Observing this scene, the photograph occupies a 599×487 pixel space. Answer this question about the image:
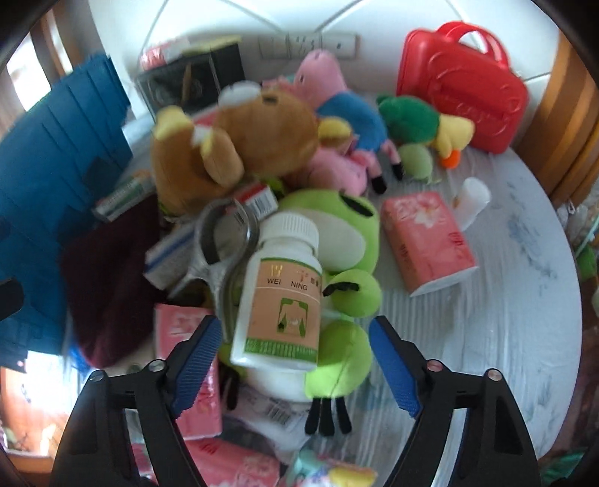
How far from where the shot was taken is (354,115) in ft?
0.857

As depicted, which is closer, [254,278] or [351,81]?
[254,278]

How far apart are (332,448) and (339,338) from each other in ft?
0.506

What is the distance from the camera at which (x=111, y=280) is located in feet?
0.637

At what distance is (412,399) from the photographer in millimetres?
61

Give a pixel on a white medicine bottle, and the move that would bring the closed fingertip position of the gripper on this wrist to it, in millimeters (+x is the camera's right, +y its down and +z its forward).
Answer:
[281,295], offset (-9, -15, -3)

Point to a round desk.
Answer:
(524, 318)

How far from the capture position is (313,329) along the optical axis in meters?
0.127

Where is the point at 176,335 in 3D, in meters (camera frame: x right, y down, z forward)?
(-0.090, 0.060, 0.151)

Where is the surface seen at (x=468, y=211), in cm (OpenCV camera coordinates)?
(23.6, -6.1, 24.5)

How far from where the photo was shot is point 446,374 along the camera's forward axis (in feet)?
0.205

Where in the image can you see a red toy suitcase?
[464, 93]

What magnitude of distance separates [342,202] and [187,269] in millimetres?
146

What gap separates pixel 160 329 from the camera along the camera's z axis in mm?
151

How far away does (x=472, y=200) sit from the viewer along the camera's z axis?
22.8 cm

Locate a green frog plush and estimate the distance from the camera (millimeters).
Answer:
(337, 255), 192 millimeters

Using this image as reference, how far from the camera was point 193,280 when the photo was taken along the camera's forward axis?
0.172m

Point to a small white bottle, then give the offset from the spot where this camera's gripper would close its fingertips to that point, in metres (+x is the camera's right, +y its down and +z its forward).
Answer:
(473, 202), offset (0.233, -0.108, 0.100)

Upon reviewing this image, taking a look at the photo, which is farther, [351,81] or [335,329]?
[351,81]

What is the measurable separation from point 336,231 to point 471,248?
24.3 cm

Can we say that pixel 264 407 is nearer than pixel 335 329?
No

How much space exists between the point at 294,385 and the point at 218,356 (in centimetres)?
6.8
